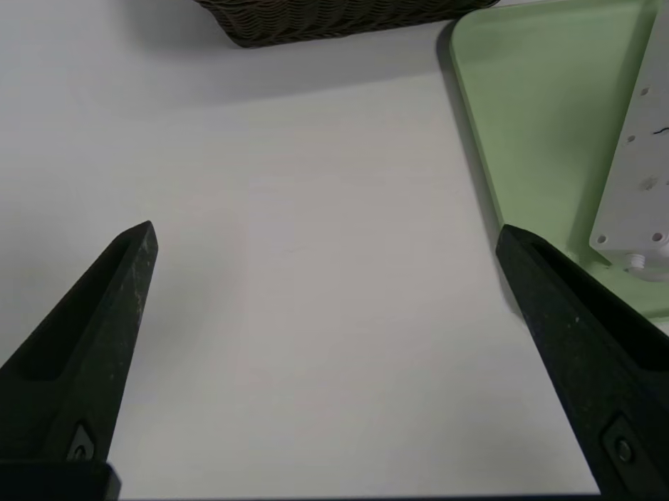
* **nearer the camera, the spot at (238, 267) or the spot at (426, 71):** The spot at (238, 267).
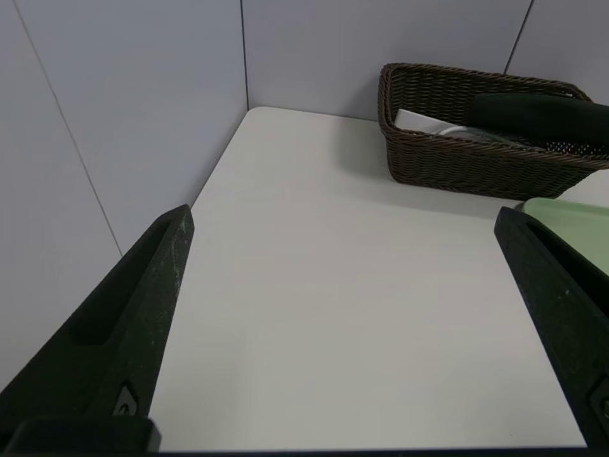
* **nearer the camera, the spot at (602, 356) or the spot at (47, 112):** The spot at (602, 356).
